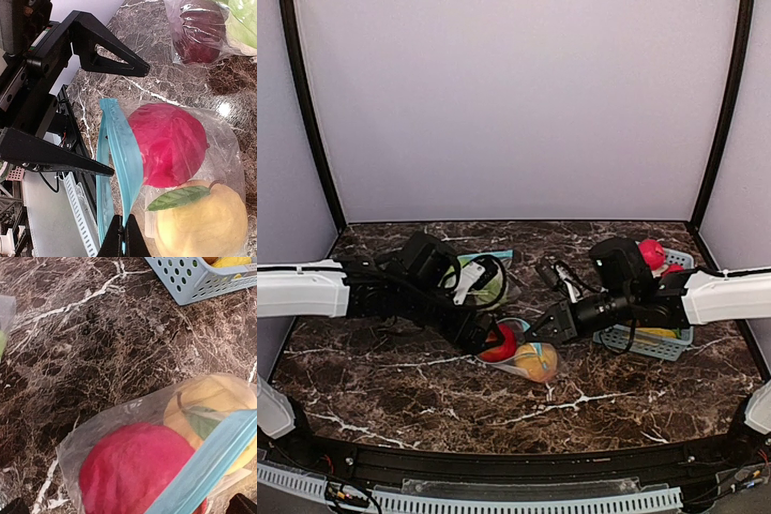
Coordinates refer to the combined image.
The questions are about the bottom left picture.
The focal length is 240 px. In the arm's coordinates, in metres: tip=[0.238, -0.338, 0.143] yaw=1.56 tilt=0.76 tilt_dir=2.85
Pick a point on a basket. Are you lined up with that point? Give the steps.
Basket: pixel (186, 275)
Spot straight below the gripper: (130, 513)
Gap right in the image ~ 0.089 m
Gap up in the image ~ 0.215 m
Image right, in the arm's axes = (cos(yaw), sin(yaw)) = (cos(1.56), sin(1.56)) = (0.011, 1.000)
Image up, in the arm's axes = (-sin(yaw), cos(yaw)) = (-1.000, 0.011)
Move = gap right * image right + gap up * image up = 0.089 * (0.011, 1.000) + 0.215 * (-1.000, 0.011) = (-0.214, 0.091) m
Goal = tip + move = (0.238, -0.338) + (-0.214, 0.091) = (0.024, -0.247) m
Length of the move = sqrt((-0.214)**2 + 0.091**2) = 0.233 m
Lined up (within 0.02 m)? 0.233 >= 0.02, so no
